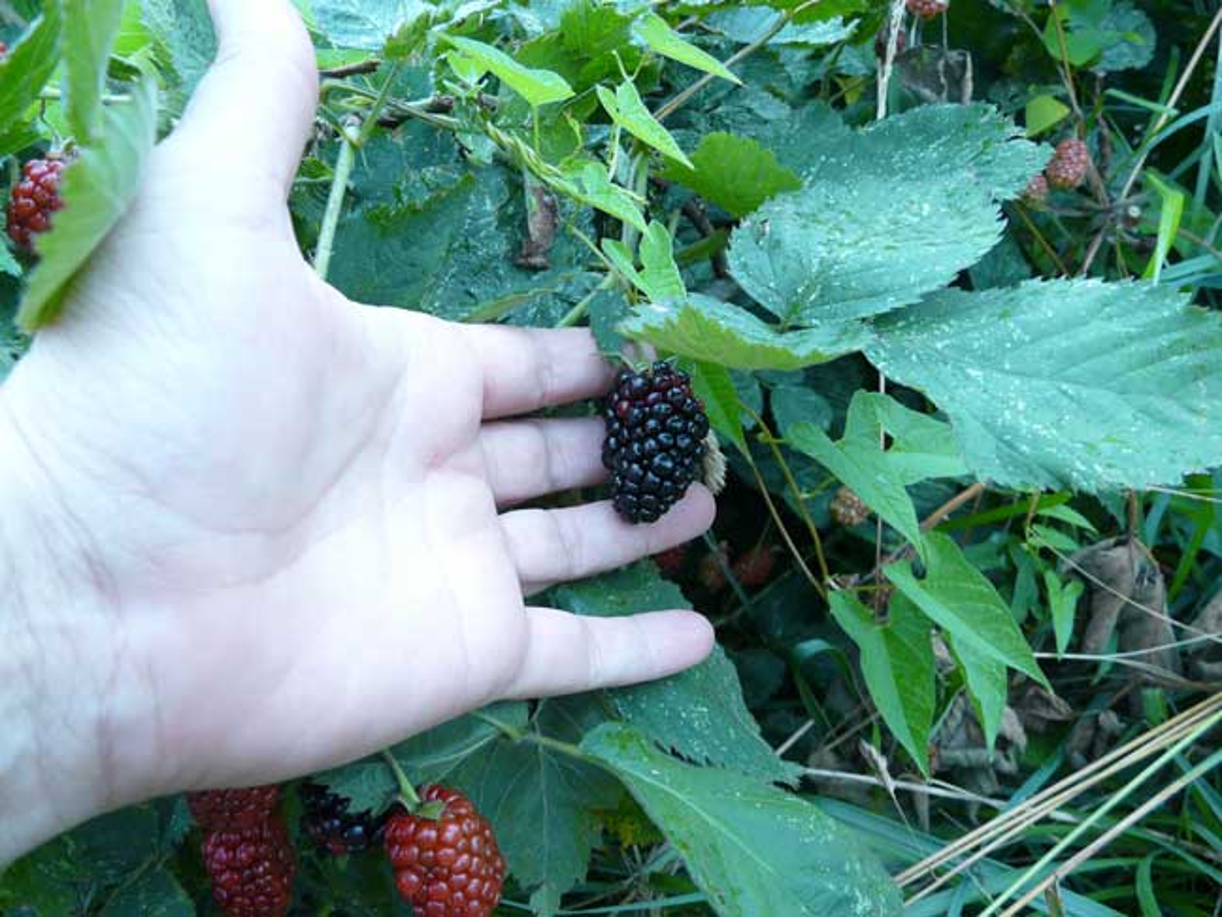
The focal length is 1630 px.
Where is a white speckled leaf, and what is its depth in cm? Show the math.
Location: (881, 212)
Edge pixels: (745, 287), (1024, 140)
Apparent size = √((1024 − 745)² + (287 − 140)²) = 315 px
Real size ≈ 6.0 cm
Distance = focal length × real size ÷ apparent size = 1630 × 6.0 ÷ 315 = 31.0 cm
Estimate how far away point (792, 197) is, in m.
0.317
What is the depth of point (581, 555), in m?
0.325
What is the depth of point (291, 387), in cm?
27.7
